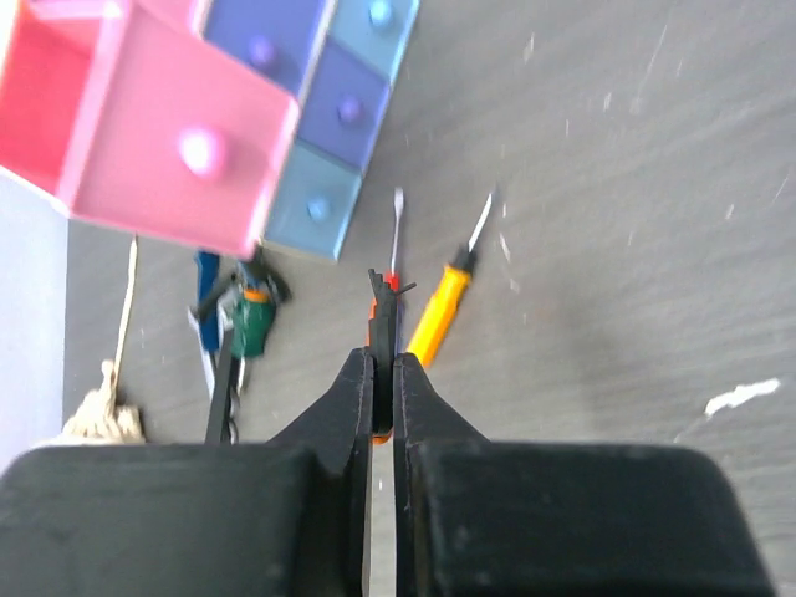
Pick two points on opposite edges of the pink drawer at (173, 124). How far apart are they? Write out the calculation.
True span ≈ 8.0 cm
Edge pixels: (83, 99), (286, 157)
Span in pixels = √((286 − 83)² + (157 − 99)²) = 211 px
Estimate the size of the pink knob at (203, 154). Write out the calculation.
True span ≈ 1.9 cm
Edge pixels: (203, 128), (203, 179)
Span in pixels = 179 − 128 = 51 px
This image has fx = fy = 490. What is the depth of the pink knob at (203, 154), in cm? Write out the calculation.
Distance = focal length × true span ÷ span in pixels = 490 × 1.9 ÷ 51 = 18.3 cm
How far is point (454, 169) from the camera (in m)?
0.348
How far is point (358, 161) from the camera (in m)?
0.393
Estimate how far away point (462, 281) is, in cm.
31.9
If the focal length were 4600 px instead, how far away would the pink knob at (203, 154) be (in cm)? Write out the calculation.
Distance = focal length × true span ÷ span in pixels = 4600 × 1.9 ÷ 51 = 171.4 cm
